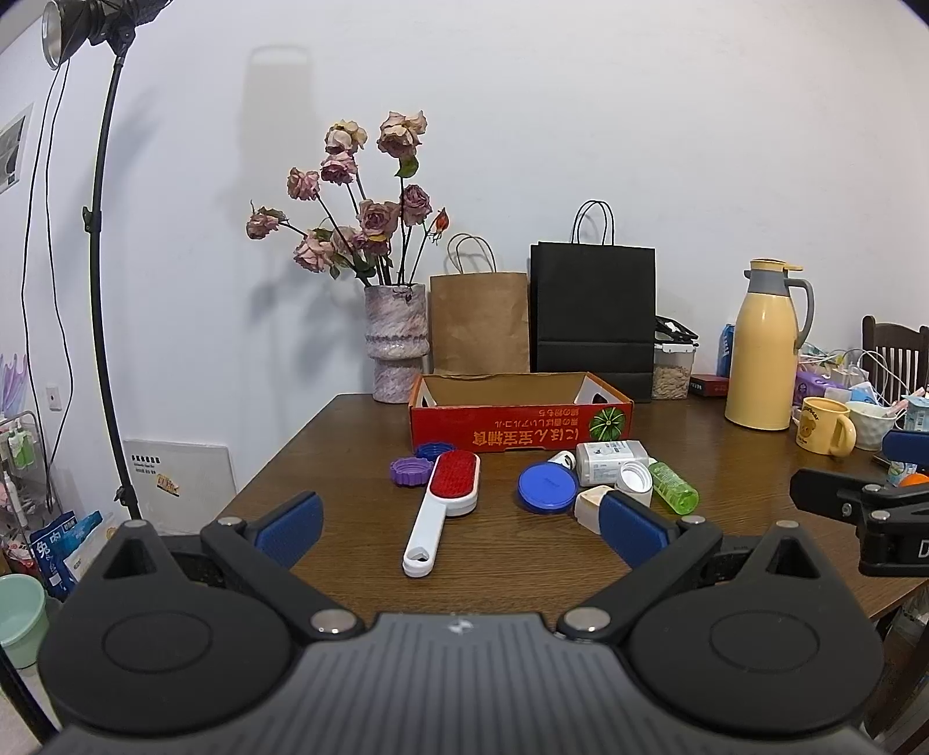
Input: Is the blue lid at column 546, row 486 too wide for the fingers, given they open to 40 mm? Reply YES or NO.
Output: YES.
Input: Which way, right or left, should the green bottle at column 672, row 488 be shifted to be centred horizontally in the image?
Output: Left.
